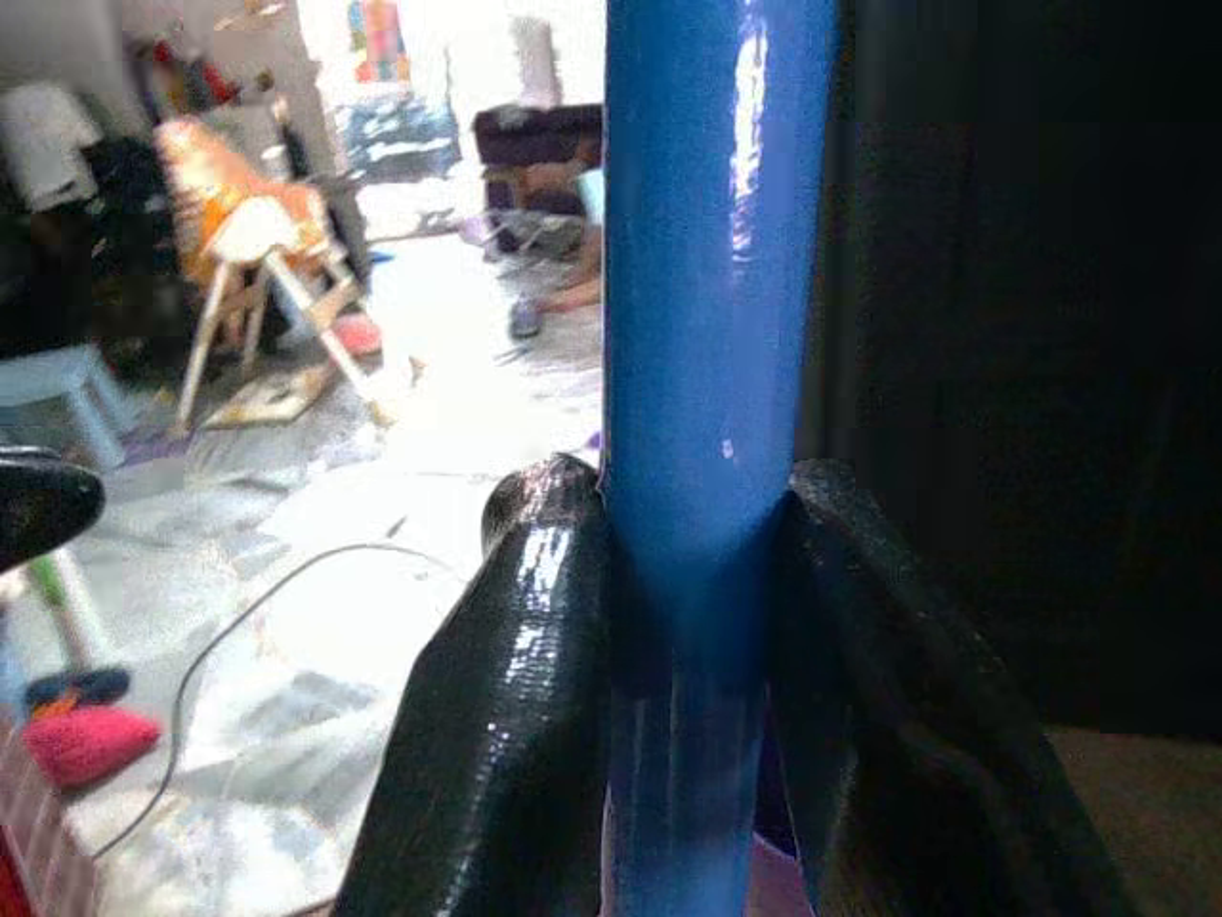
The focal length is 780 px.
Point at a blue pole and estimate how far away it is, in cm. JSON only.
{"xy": [715, 81], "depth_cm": 6.7}
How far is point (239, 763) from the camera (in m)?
1.17
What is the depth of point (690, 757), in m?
0.09
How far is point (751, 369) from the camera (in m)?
0.07
